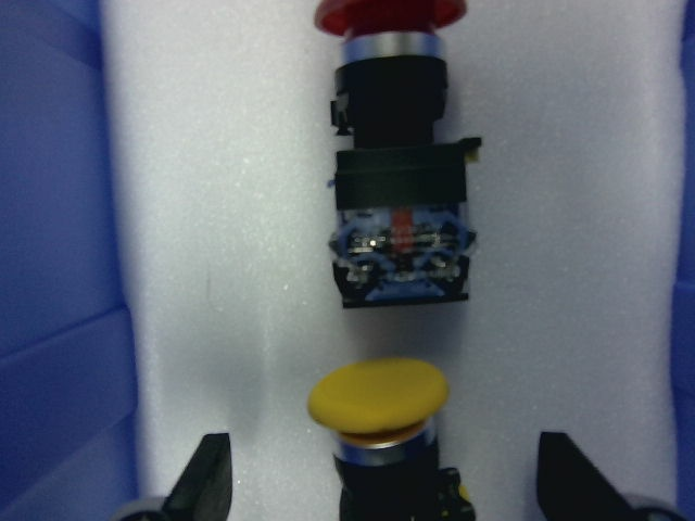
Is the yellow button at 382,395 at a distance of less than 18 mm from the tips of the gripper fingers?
No
